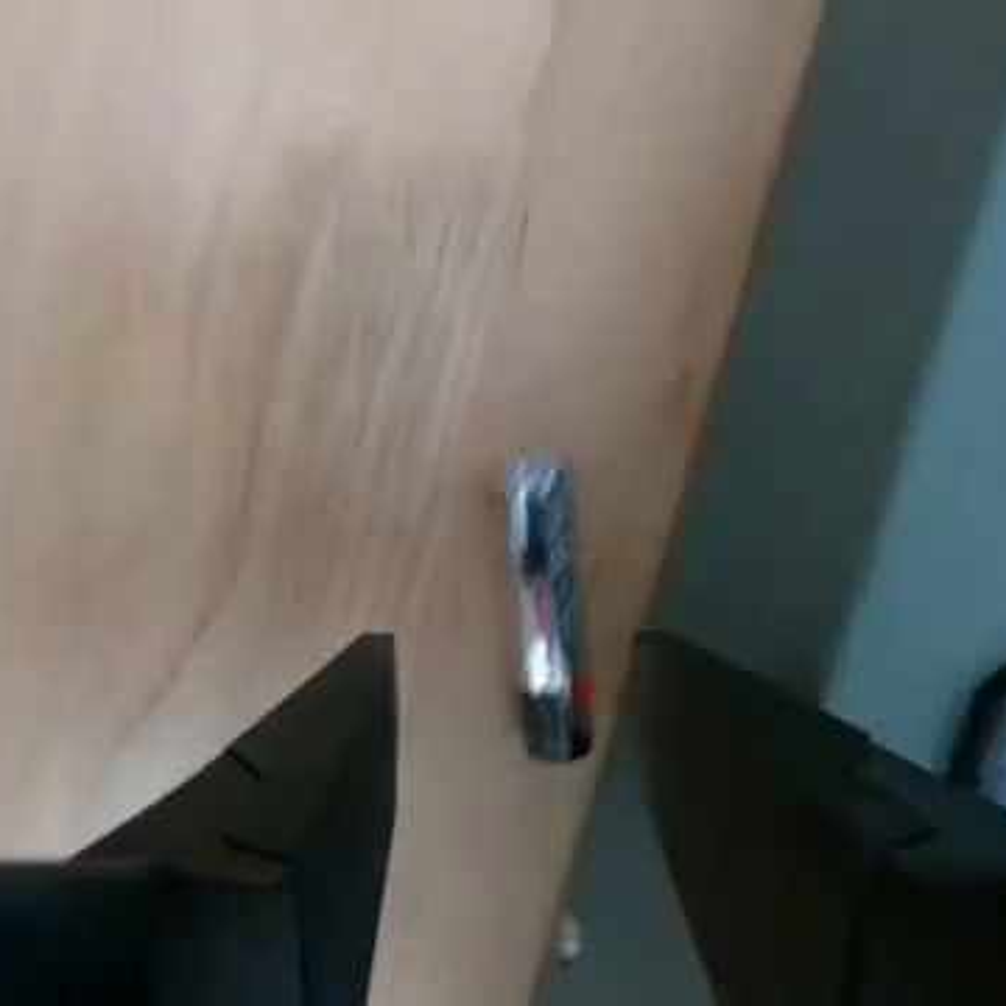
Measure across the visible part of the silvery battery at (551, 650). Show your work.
True size: about 4.3 cm
Edges: (535, 458), (561, 761)
Size in the image = sqrt((561 - 535)^2 + (761 - 458)^2) = 304 px
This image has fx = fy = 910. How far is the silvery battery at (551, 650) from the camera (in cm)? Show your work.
Depth = focal length * true size / size in the image = 910 * 4.3 / 304 = 12.9 cm
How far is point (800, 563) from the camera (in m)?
0.101
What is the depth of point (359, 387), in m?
0.116
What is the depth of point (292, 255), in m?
0.111
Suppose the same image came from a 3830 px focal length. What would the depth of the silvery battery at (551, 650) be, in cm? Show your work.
Depth = focal length * true size / size in the image = 3830 * 4.3 / 304 = 54.2 cm
